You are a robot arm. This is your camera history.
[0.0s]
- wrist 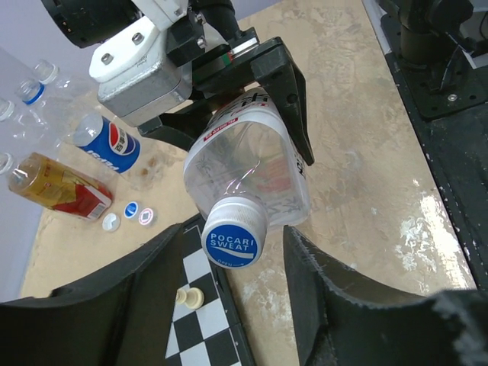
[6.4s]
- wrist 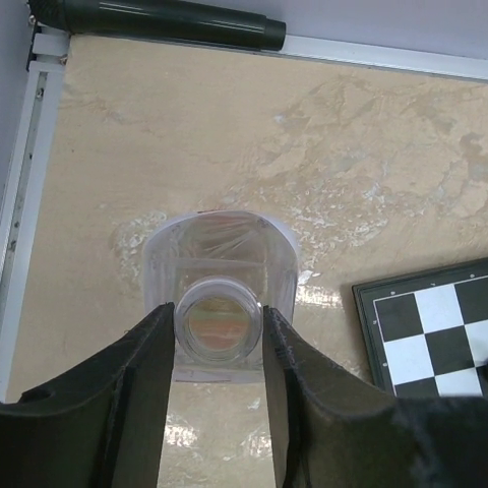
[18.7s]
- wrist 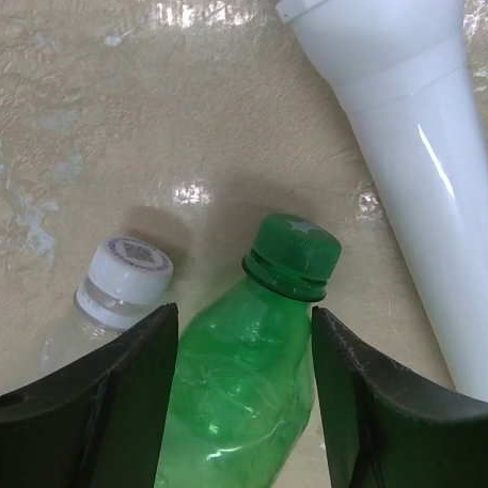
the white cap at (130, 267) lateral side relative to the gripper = Left
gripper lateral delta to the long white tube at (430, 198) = Right 56 mm
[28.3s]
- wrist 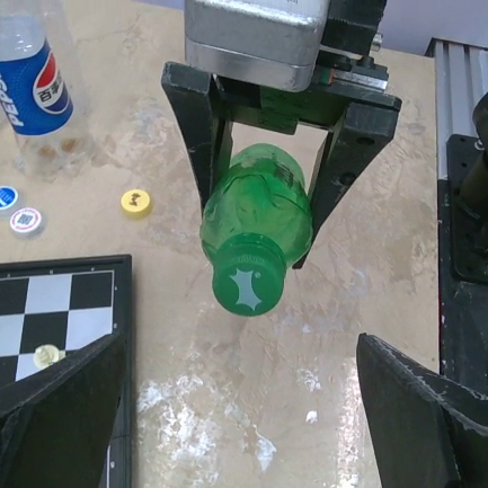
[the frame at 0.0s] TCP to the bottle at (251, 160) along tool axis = 47 mm
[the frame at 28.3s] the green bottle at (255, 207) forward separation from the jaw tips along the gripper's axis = 83 mm
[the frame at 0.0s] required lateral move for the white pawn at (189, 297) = Left
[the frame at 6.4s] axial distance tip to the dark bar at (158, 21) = 321 mm
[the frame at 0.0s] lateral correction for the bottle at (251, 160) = Right
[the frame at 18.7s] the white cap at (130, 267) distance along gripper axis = 12 mm
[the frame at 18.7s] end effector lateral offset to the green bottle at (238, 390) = Left 1 mm
